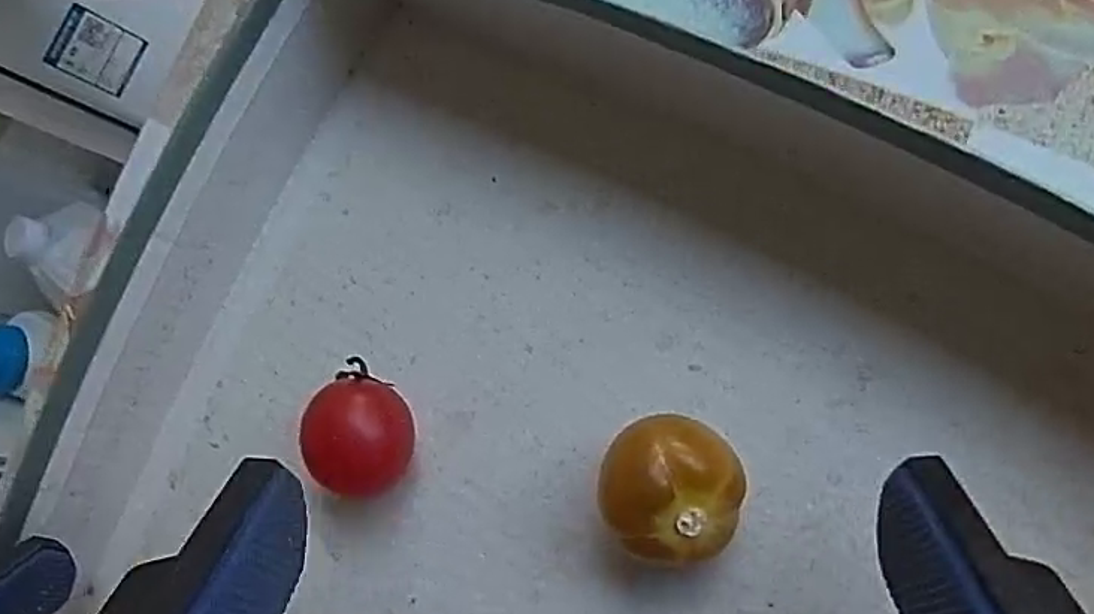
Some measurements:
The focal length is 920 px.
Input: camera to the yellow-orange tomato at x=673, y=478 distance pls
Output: Its depth is about 5 inches.
